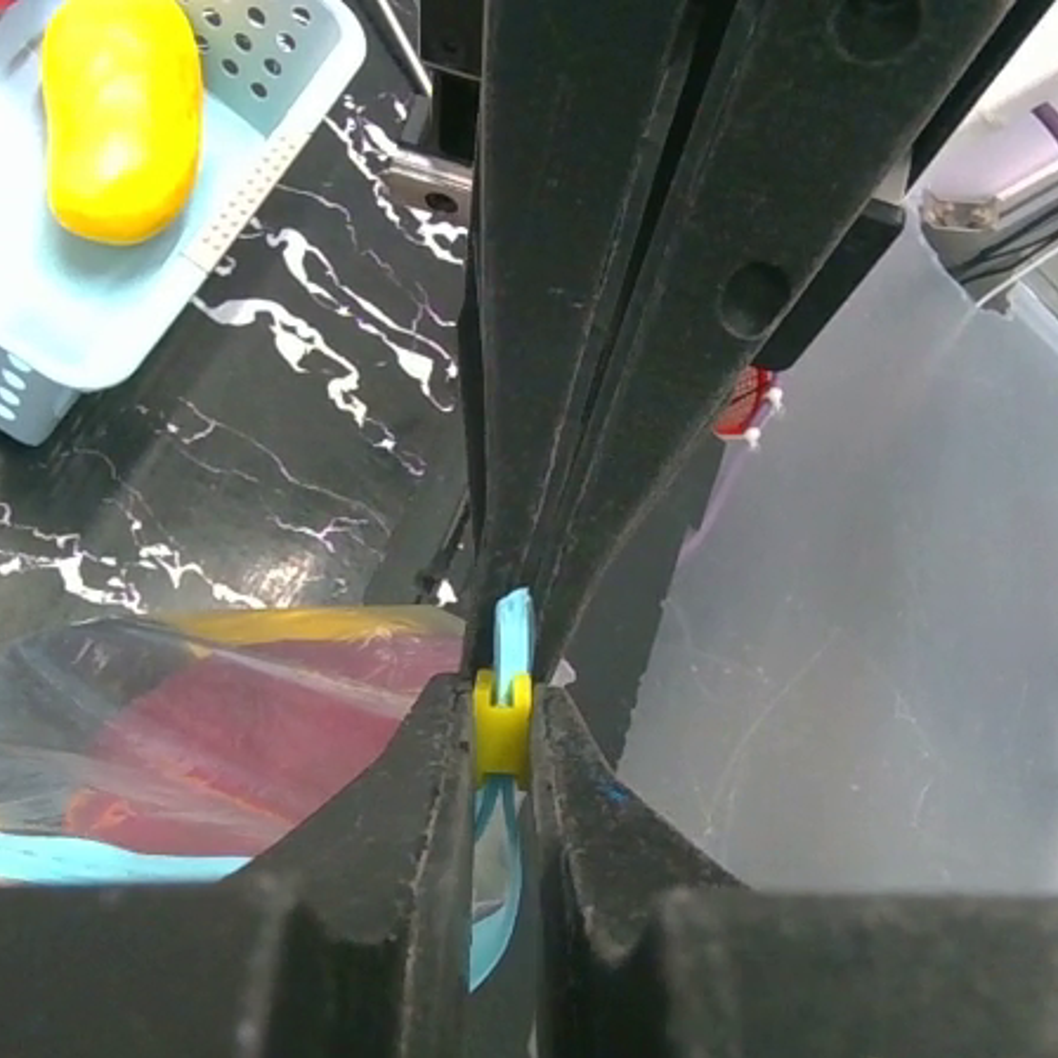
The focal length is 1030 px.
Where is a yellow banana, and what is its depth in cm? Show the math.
Location: (121, 107)
Edges: (46, 123), (204, 123)
Span in pixels = 204 - 46 = 158 px
True span ≈ 5.8 cm
Depth = focal length · true span / span in pixels = 1030 · 5.8 / 158 = 37.8 cm
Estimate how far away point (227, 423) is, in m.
0.429
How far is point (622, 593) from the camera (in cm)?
52.2
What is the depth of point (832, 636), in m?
0.605
